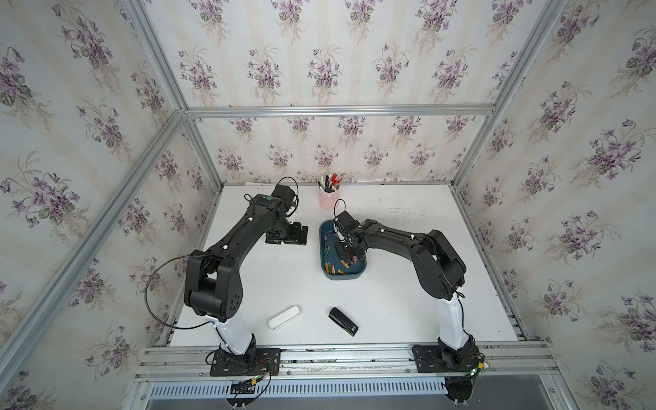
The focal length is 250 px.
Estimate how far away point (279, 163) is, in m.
1.186
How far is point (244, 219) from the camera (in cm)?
57.4
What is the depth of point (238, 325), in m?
0.585
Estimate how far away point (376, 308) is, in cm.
85.3
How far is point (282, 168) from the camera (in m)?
1.206
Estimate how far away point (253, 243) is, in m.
0.563
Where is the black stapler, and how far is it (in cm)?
(342, 320), 79.0 cm
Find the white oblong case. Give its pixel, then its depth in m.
(283, 319), 0.795 m
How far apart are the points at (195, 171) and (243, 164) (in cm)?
20.8
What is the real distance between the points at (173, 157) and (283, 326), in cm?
72.2
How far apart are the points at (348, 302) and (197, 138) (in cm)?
88.4
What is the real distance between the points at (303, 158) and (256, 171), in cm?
24.6
